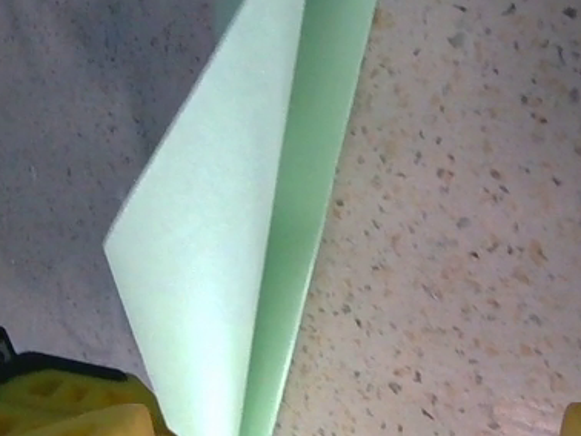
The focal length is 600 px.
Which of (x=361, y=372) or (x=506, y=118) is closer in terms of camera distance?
(x=506, y=118)

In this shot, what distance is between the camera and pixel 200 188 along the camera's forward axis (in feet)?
0.459

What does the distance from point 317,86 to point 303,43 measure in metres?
0.015

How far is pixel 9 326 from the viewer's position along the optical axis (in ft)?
1.548

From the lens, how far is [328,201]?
0.573ft

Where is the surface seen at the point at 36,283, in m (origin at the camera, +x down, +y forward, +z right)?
(0.042, 0.408, -0.165)

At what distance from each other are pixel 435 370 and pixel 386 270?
30 millimetres

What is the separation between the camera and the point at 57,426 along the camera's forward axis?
0.087 metres

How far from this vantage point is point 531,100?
12.5cm

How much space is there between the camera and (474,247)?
0.142m

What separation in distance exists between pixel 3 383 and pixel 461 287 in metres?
0.145

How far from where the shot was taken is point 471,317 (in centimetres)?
14.5

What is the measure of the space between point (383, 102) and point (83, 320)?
0.254 metres

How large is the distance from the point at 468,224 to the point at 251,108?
2.28 inches

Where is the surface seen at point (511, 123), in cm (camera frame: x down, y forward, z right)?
(-2.1, 12.9, 4.9)

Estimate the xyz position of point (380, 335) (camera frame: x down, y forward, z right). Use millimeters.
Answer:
(33, 170, 26)

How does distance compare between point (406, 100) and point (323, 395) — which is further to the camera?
point (323, 395)

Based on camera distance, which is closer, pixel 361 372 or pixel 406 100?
pixel 406 100

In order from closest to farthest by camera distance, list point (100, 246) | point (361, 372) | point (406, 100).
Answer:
1. point (406, 100)
2. point (361, 372)
3. point (100, 246)

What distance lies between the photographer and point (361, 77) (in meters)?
0.162

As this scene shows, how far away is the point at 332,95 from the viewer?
167mm

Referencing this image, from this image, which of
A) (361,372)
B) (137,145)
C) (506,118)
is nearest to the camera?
(506,118)

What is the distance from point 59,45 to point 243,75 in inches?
8.98
